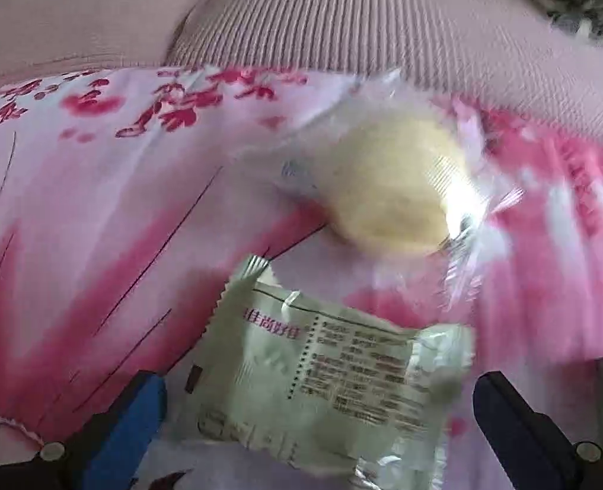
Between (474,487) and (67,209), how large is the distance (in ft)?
0.659

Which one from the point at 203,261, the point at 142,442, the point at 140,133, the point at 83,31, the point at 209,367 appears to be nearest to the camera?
the point at 142,442

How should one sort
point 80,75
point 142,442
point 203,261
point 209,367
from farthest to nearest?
point 80,75, point 203,261, point 209,367, point 142,442

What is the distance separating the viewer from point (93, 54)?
25.8cm

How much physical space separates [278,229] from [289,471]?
0.290ft

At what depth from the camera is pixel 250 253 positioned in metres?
0.136

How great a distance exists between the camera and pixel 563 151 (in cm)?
18.2

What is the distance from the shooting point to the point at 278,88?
0.617 feet

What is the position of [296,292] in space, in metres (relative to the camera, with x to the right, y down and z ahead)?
(-0.001, 0.015, 0.113)

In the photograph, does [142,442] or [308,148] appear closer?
[142,442]

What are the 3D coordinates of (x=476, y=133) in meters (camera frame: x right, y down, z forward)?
(0.098, -0.065, 0.183)

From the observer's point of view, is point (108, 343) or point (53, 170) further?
point (53, 170)

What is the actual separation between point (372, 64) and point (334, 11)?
0.074 meters

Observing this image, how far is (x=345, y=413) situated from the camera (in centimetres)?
9.2

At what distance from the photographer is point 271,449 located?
0.088 metres

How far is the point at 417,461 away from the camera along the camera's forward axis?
0.299 ft

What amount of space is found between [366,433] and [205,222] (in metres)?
0.098

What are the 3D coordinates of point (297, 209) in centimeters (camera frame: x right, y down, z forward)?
(-0.2, -1.4, 14.6)

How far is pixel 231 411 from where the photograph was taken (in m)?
0.092

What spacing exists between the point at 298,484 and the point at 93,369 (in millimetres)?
81

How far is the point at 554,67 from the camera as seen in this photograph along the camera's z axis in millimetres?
230

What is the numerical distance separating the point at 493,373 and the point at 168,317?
0.364ft

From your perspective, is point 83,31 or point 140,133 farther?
point 83,31
